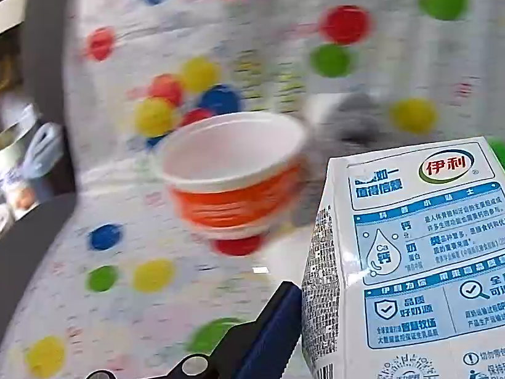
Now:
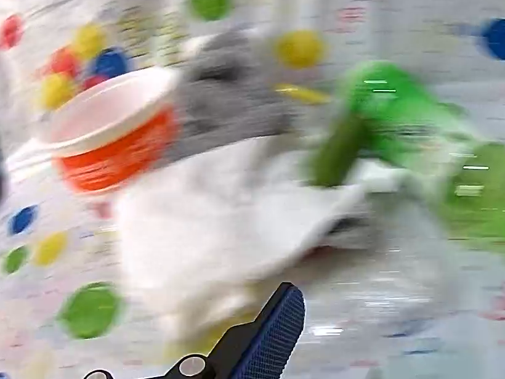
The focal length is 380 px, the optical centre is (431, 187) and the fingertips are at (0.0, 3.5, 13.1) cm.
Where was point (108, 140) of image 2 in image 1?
[245, 184]
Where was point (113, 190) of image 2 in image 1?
[238, 230]
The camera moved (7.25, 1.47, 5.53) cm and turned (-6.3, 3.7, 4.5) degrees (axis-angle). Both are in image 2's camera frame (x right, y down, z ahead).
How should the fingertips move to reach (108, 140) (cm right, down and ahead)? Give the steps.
Match in image 1: (245, 184)
Lens distortion: too large to triangulate
Depth ≈ 19.7 cm
Right of the camera ≈ -23.1 cm
Down from the camera ≈ -3.4 cm
From the fingertips = (right, down, depth) − fingertips = (-23.1, -3.4, 19.7) − (0.0, 3.5, 13.1) = (-23.1, -6.9, 6.6) cm
Would the fingertips close on that exact spot? no
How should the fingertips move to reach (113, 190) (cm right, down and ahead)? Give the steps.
Match in image 1: (238, 230)
Lens distortion: too large to triangulate
Depth ≈ 21.8 cm
Right of the camera ≈ -24.7 cm
Down from the camera ≈ 0.2 cm
From the fingertips = (right, down, depth) − fingertips = (-24.7, 0.2, 21.8) − (0.0, 3.5, 13.1) = (-24.7, -3.3, 8.7) cm
Would the fingertips close on that exact spot? no
